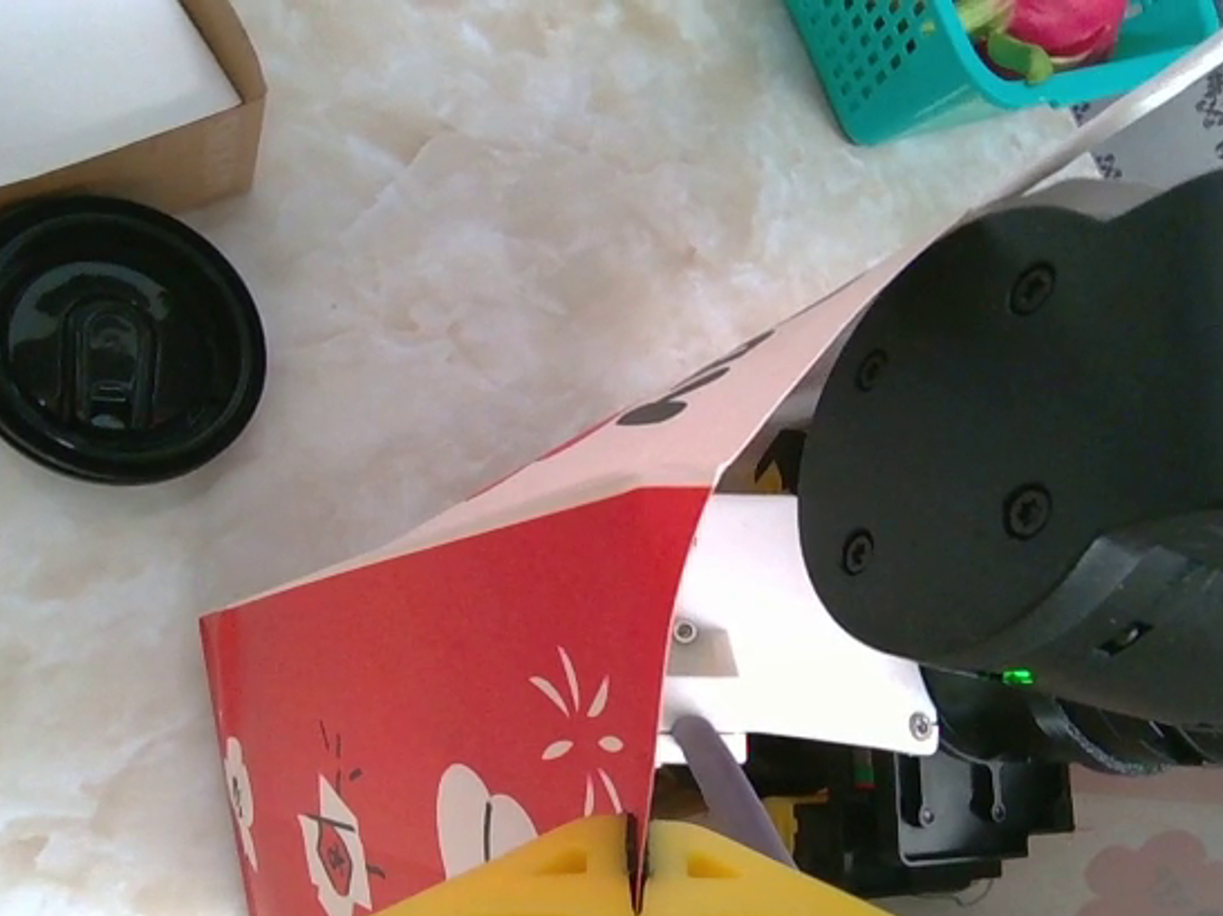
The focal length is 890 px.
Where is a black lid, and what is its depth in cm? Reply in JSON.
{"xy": [106, 334], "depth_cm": 29.0}
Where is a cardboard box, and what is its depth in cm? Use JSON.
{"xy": [178, 169], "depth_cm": 30.0}
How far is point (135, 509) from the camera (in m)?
0.306
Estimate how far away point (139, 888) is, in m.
0.287
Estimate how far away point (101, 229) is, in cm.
27.9
